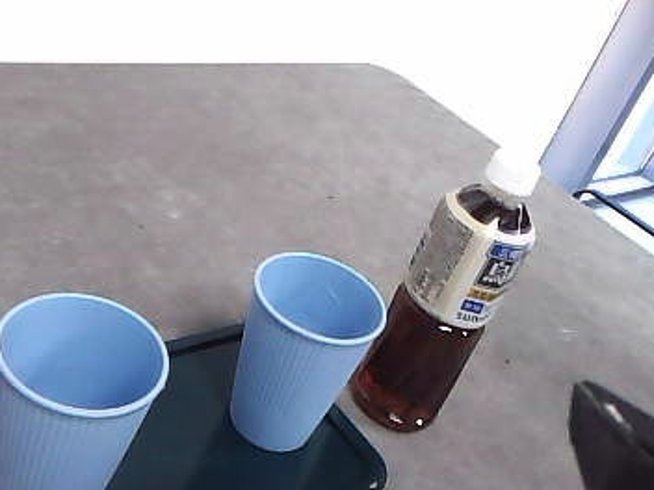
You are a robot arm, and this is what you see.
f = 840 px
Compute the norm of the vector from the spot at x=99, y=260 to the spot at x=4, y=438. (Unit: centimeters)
27.0

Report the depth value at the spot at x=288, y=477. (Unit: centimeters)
53.8

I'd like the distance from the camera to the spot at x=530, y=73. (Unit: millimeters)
1708

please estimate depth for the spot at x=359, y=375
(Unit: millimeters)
624

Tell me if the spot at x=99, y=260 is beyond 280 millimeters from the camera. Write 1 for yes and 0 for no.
1

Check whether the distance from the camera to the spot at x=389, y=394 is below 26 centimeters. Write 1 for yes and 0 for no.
0

